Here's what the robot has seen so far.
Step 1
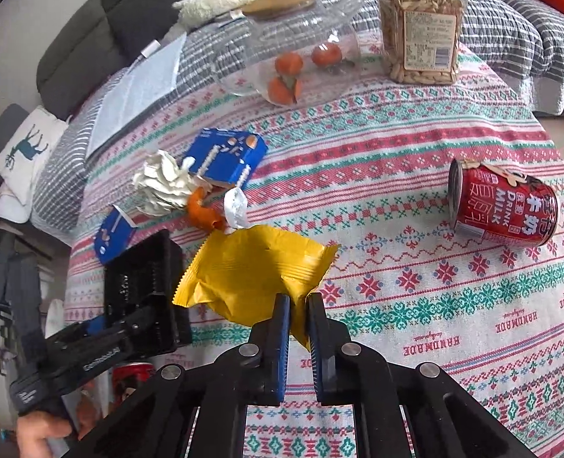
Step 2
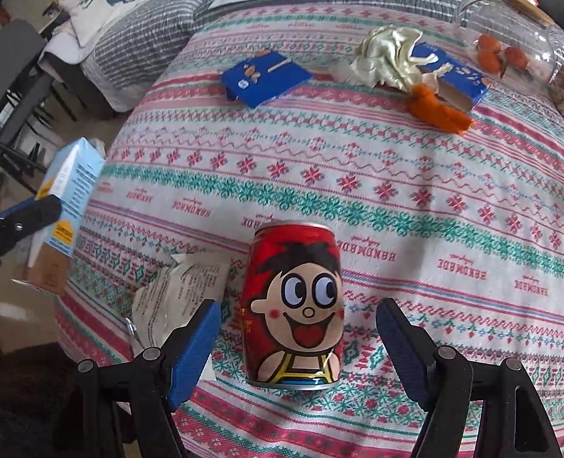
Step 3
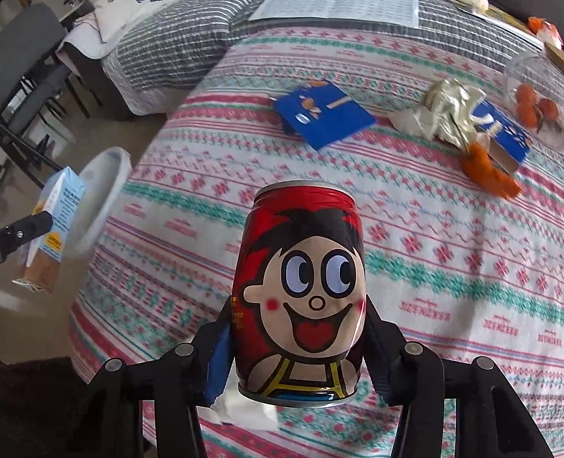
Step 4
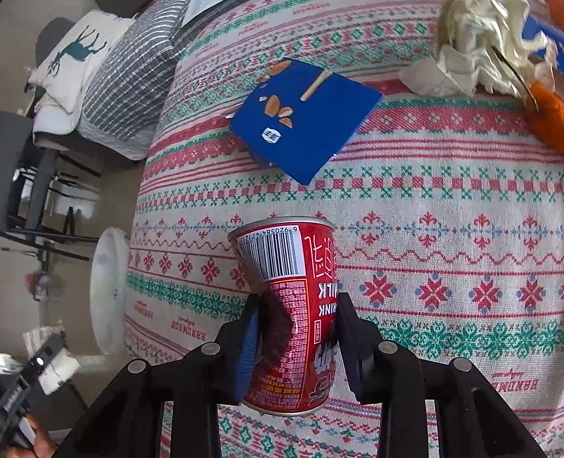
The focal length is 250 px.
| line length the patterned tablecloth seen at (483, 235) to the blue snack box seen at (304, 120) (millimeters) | 116 |
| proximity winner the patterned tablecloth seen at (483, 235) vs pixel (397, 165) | patterned tablecloth seen at (483, 235) |
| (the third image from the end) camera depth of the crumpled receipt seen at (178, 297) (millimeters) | 160 |
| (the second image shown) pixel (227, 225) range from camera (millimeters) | 191 |
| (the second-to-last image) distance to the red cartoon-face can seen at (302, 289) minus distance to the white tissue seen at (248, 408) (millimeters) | -51 |
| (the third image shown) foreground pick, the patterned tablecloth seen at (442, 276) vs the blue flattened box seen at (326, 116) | patterned tablecloth |
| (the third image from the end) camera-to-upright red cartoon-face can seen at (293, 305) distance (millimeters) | 117 |
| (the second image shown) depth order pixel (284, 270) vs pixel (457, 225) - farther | pixel (457, 225) |
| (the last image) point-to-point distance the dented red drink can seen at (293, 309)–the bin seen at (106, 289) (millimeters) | 416 |
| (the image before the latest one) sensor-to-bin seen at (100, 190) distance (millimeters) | 374 |
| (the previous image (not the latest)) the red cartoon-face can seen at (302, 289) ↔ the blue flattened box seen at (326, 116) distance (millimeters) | 189 |
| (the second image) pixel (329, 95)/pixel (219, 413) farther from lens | pixel (329, 95) |
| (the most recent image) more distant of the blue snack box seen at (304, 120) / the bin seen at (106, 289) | bin |
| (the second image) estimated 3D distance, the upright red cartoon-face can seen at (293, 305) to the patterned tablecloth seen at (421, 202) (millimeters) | 119 |
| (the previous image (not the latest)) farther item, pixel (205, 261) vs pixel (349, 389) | pixel (205, 261) |
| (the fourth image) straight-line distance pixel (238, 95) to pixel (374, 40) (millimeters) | 124 |
